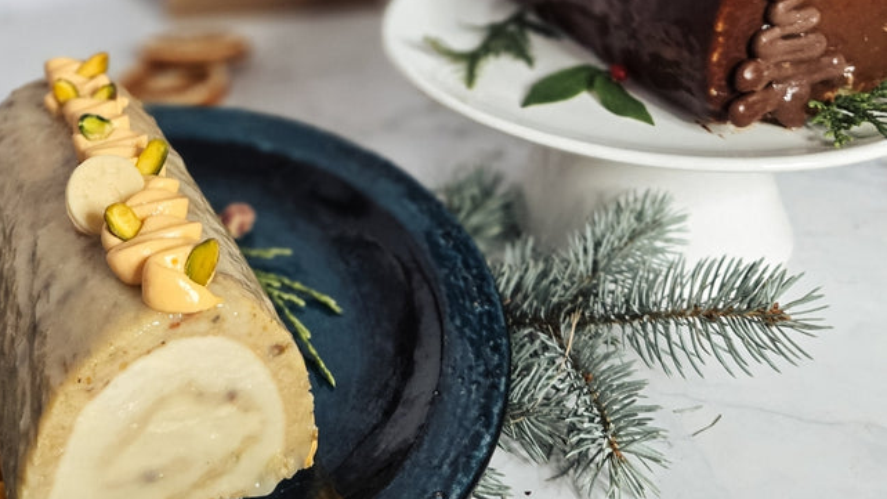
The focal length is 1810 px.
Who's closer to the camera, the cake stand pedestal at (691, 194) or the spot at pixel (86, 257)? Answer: spot at pixel (86, 257)
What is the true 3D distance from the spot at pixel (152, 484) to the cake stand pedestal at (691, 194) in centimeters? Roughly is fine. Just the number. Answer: 25
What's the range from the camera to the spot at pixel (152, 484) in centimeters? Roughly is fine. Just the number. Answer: 58
